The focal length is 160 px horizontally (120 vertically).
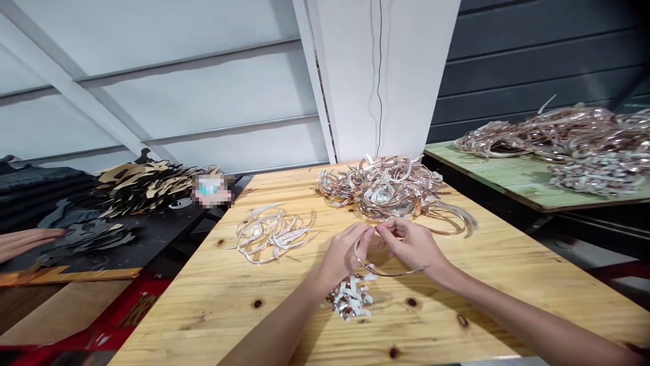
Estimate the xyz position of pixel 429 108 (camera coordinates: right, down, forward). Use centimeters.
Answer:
(42.6, -41.2, 66.1)

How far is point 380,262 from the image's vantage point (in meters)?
0.360

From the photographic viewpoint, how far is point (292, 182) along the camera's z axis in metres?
0.717

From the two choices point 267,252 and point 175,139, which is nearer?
point 267,252

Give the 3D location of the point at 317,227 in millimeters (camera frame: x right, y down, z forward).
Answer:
(-24, 160, 440)

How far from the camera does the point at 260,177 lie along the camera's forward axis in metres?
0.810

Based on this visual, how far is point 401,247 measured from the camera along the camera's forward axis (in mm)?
255

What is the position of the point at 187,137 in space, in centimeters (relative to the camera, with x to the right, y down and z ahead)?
(-69.2, -30.6, 79.9)

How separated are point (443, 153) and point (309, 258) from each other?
31.09 inches

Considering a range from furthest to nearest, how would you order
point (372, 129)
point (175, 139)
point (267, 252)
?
point (175, 139) → point (372, 129) → point (267, 252)

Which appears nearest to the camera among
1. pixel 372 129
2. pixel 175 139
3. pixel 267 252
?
pixel 267 252

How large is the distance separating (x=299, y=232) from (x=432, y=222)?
0.342 m

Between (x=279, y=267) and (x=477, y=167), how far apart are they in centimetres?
76.2

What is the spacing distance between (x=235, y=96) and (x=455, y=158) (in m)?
0.991

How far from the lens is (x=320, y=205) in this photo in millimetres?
533

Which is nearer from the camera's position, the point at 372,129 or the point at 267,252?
the point at 267,252

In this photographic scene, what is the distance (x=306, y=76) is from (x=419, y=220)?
72.6 centimetres

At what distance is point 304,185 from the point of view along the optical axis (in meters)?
0.676

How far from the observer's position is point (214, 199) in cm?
64.4

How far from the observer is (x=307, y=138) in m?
0.793

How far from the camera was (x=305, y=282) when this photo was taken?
0.881 ft

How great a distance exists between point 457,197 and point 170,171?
113.9 cm
